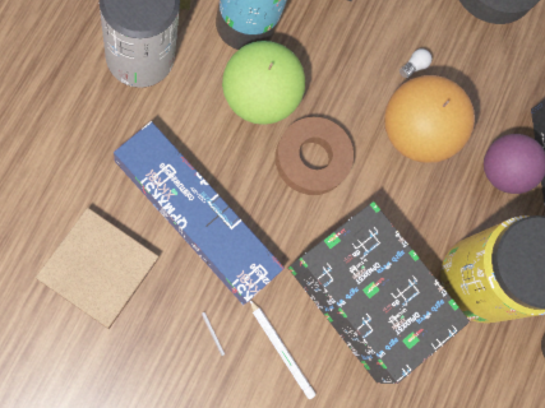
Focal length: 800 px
Let me know the depth of the pencil seen at 282,351.
Depth: 71.7 centimeters.

Estimate the depth separation of the surface at 529,211 relative to the surface at 321,264.
10.9 centimeters behind.

How far is it from the surface at 522,227 over to the pencil seen at 282,351?
About 23.0 centimeters apart.

I'd like the distance from the camera to the surface at 434,107.
I'd estimate 71.6 centimeters.

Where along the depth axis is the surface at 373,223, counting from the camera?
69.6 centimeters.

what depth is the surface at 254,313 at
72.2 centimeters from the camera.

Please estimate how far the surface at 373,223 lies from the surface at 434,107.
11.9 centimeters

